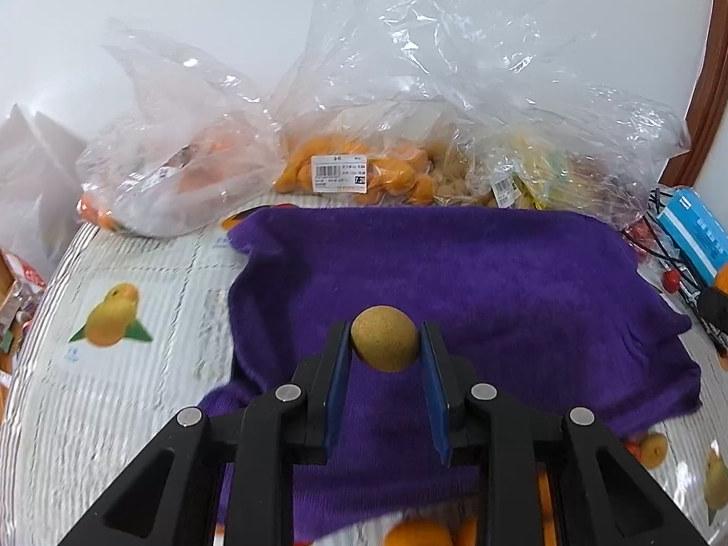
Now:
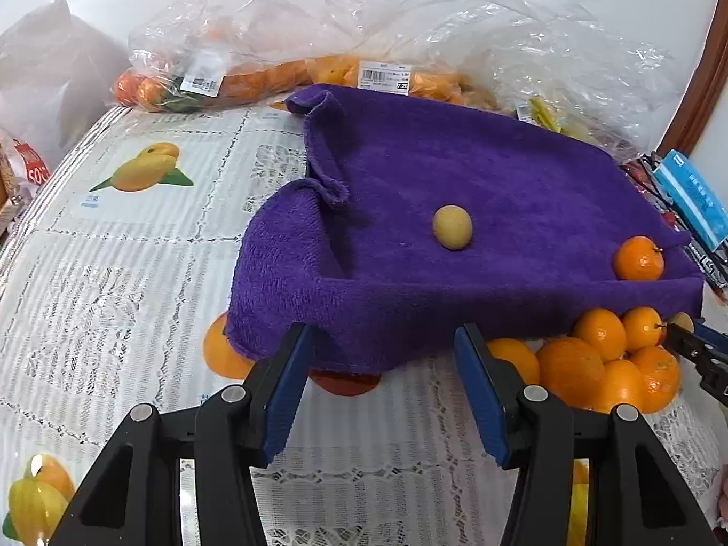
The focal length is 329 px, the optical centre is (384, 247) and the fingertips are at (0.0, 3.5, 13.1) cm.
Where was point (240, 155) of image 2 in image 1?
[191, 302]
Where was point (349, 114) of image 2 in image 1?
[293, 242]
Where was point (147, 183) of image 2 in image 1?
[114, 337]
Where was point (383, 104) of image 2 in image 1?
[330, 222]
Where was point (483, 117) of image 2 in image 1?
[448, 213]
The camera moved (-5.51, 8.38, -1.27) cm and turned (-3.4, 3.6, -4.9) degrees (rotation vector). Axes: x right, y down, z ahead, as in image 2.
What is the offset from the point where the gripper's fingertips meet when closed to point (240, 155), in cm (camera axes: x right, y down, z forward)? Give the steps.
Same point in image 1: (191, 302)
Lens distortion: too large to triangulate
Depth by eye ≈ 22.2 cm
Right of the camera ≈ -10.7 cm
Down from the camera ≈ -6.9 cm
From the fingertips = (right, down, depth) − fingertips = (-10.7, -6.9, 22.2) − (0.0, 3.5, 13.1) = (-10.7, -10.4, 9.1) cm
Would the fingertips close on that exact spot? no
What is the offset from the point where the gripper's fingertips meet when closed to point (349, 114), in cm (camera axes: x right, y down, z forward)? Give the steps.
Same point in image 1: (293, 242)
Lens distortion: too large to triangulate
Depth by eye ≈ 25.5 cm
Right of the camera ≈ -2.9 cm
Down from the camera ≈ -11.0 cm
From the fingertips = (right, down, depth) − fingertips = (-2.9, -11.0, 25.5) − (0.0, 3.5, 13.1) = (-2.9, -14.5, 12.4) cm
Would the fingertips close on that exact spot? no
